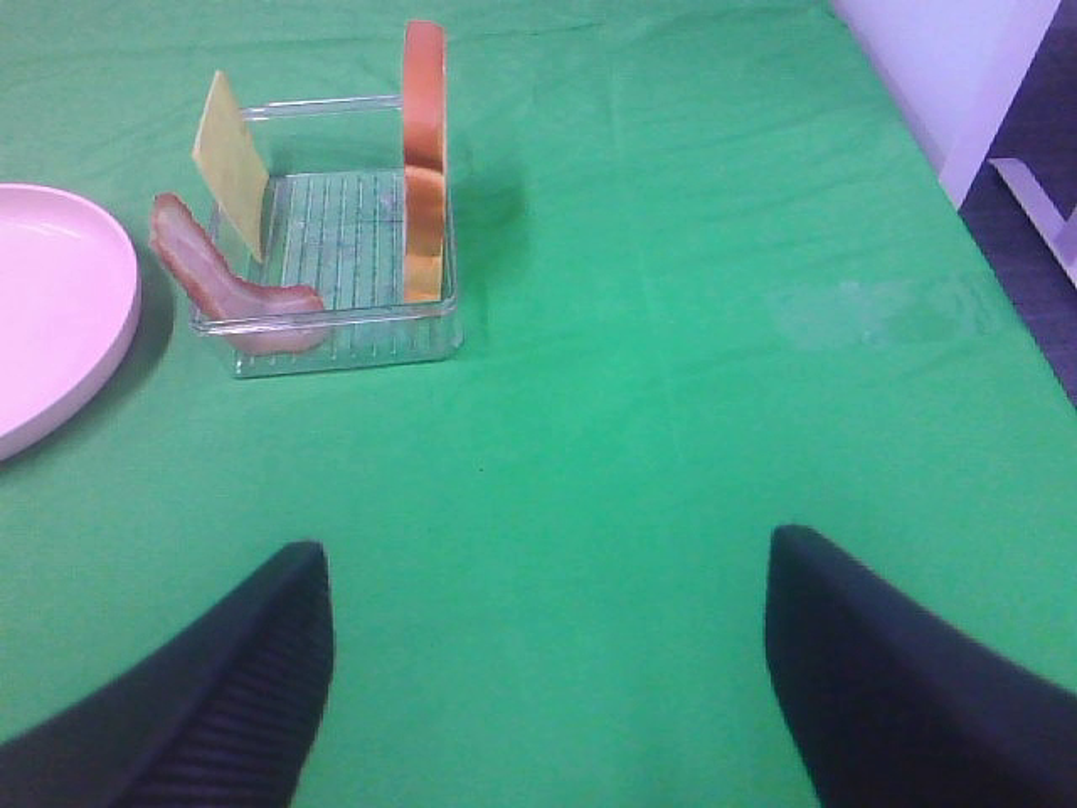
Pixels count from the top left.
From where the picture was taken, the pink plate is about 48.0cm away.
